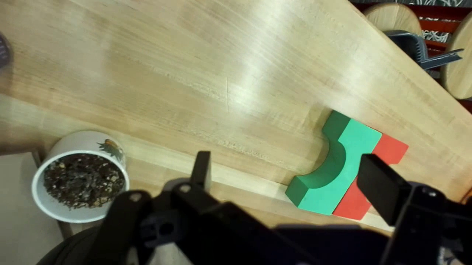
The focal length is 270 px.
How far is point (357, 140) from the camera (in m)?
0.387
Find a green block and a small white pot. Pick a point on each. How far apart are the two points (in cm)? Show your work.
Green block: at (317, 188), depth ≈ 39.6 cm
Small white pot: at (87, 142), depth ≈ 25.8 cm
Offset in the image plane ≈ 27.1 cm
Depth offset = 39.6 − 25.8 = 13.8 cm
Straight-line distance = √(offset in the image plane² + depth offset²) = √(27.1² + 13.8²) = 30.4 cm
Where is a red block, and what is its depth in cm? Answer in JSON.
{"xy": [353, 207], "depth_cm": 43.8}
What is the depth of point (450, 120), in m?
0.504
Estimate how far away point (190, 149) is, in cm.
33.9
